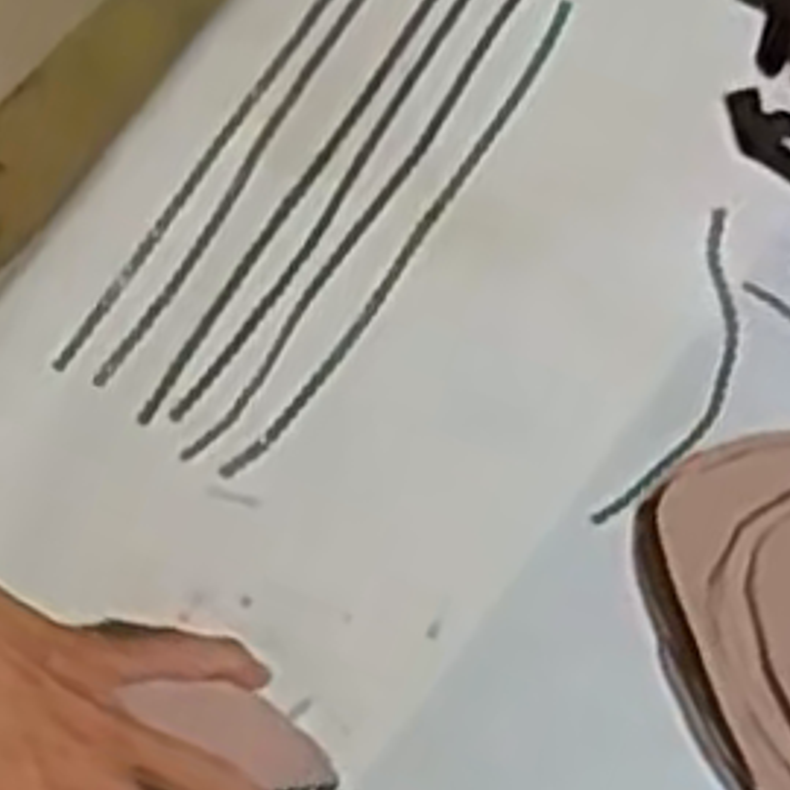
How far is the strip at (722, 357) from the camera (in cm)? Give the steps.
Opposite edges: (727, 210), (601, 525)
Real span: about 12.9 cm
Span in pixels = sqrt((727 - 601)^2 + (525 - 210)^2) = 339 px
Focal length: about 1820 px
Depth = focal length * real span / span in pixels = 1820 * 12.9 / 339 = 69.3 cm
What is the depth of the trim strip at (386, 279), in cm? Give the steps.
Opposite edges: (570, 11), (234, 476)
Real span: about 21.9 cm
Span in pixels = sqrt((570 - 234)^2 + (476 - 11)^2) = 574 px
Depth = focal length * real span / span in pixels = 1820 * 21.9 / 574 = 69.4 cm
